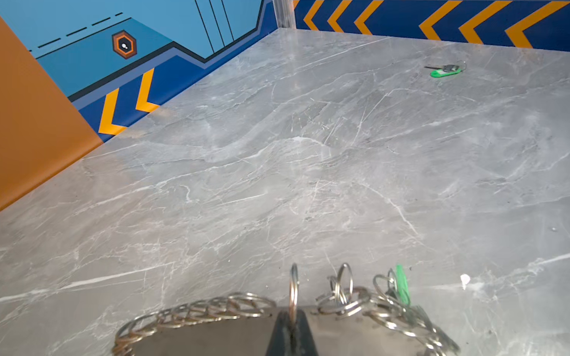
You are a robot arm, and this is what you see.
The point at (21, 149) is less than 200 mm from camera, true?
Answer:
Nope
Give me the direct distance from the point at (271, 328) to the point at (422, 285). Give it in mm. A rough figure will do.
Answer:
151 mm
Which is further into the scene, the point at (271, 328) or the point at (19, 347)?
Answer:
The point at (19, 347)
The point at (402, 260) or the point at (363, 189): which one is farther away from the camera?
Answer:
The point at (363, 189)
Identify the one closer to the camera: the point at (308, 334) or the point at (422, 285).
Answer:
The point at (308, 334)
How far is the point at (21, 149) located from the point at (363, 189), in mm? A rough figure will do.
Answer:
550 mm
Taking depth into account, what's the distance between the point at (402, 260) and the point at (19, 347), in mm? A rough figure will do.
Answer:
382 mm
